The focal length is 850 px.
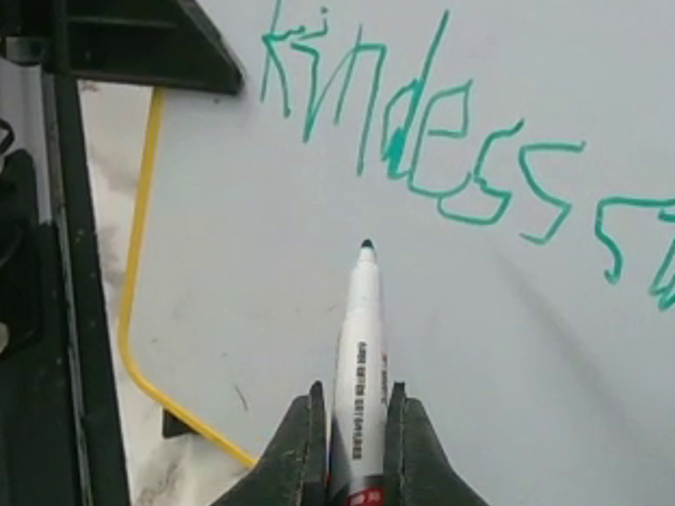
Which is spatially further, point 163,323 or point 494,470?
point 163,323

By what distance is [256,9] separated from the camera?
332mm

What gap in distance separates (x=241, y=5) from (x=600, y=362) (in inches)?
7.47

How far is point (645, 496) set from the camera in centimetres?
27.7

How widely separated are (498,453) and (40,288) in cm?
40.7

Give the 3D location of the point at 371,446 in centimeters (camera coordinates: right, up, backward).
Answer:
(0.5, -3.0, -13.2)

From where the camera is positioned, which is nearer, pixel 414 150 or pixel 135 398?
pixel 414 150

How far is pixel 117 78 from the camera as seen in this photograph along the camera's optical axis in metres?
0.373

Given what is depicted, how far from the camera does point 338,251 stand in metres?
0.337

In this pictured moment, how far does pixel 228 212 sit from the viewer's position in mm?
365

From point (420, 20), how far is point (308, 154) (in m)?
0.071

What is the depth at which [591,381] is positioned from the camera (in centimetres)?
28.3

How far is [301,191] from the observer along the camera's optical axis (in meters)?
0.338

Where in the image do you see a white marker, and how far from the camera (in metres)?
(358, 336), 0.163 metres

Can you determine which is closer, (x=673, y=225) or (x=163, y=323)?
(x=673, y=225)

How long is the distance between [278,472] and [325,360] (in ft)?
0.801

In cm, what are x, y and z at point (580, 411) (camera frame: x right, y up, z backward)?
(8.5, -5.5, -28.7)

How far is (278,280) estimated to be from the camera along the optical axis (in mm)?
359
